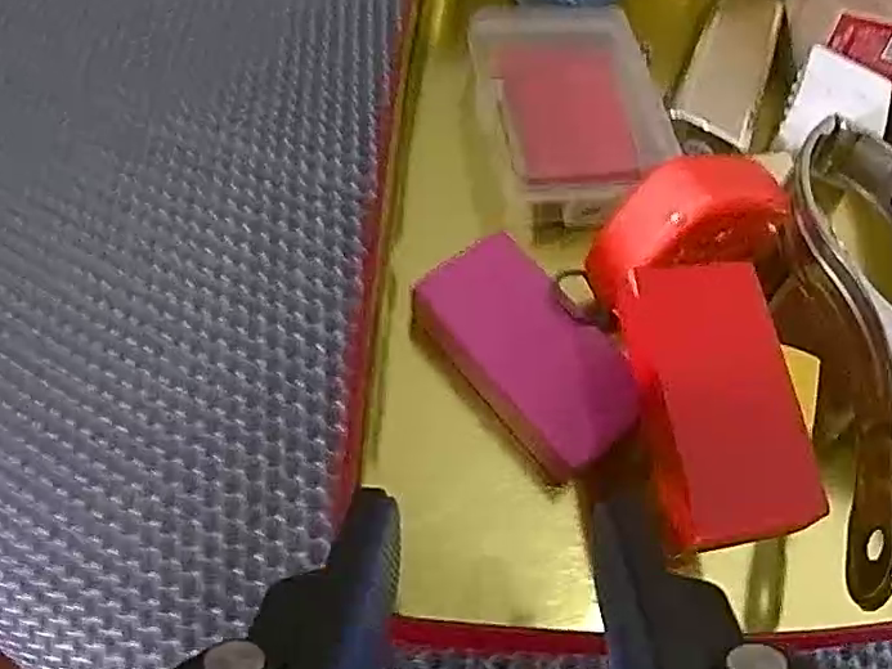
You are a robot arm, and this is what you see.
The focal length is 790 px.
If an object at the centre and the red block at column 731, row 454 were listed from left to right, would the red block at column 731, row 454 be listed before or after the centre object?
After
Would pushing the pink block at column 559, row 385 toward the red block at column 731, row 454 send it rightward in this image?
Yes
